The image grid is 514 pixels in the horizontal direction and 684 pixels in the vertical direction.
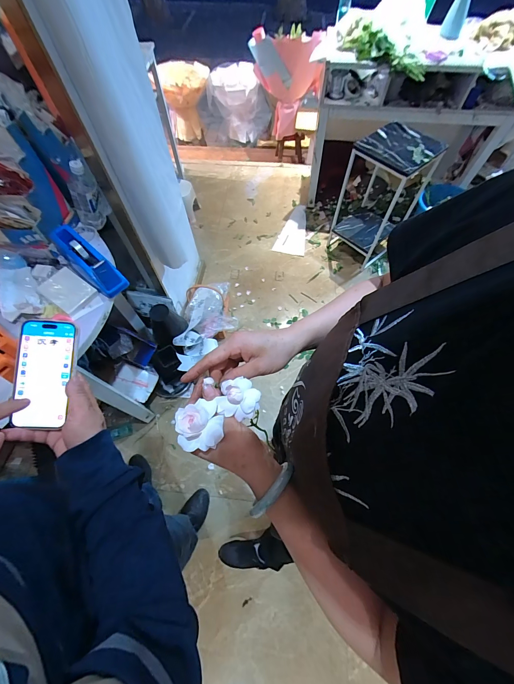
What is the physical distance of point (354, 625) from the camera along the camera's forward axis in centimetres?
25.9

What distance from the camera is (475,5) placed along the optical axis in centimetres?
138.4

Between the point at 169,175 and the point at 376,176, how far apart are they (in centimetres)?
130.7

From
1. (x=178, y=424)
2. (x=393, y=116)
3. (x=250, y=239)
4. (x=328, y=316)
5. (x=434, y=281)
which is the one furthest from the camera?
(x=250, y=239)

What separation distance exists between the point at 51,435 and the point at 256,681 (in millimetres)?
1149

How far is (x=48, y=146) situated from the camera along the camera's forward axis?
747mm

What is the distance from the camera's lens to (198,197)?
6.279 feet

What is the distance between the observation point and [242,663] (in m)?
0.929

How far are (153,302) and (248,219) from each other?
1016 mm

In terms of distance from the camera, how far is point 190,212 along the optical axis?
6.062 feet

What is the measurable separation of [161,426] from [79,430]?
1008 millimetres

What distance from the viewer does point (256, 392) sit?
319 mm

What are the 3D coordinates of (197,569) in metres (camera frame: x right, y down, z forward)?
(-0.222, 0.858, 1.045)

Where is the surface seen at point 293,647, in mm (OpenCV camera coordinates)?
(123, 1041, 945)

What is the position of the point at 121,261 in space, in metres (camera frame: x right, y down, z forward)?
(-0.627, -0.374, 1.285)

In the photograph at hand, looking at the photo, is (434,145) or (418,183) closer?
(434,145)

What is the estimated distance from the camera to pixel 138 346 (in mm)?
1171

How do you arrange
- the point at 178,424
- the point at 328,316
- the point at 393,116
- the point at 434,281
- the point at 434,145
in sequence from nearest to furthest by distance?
the point at 434,281
the point at 178,424
the point at 328,316
the point at 434,145
the point at 393,116

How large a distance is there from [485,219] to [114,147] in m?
0.863

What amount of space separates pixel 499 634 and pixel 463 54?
201.8cm

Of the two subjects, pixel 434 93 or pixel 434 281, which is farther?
pixel 434 93

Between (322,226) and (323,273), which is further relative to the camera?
(322,226)

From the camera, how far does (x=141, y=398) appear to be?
1216 mm
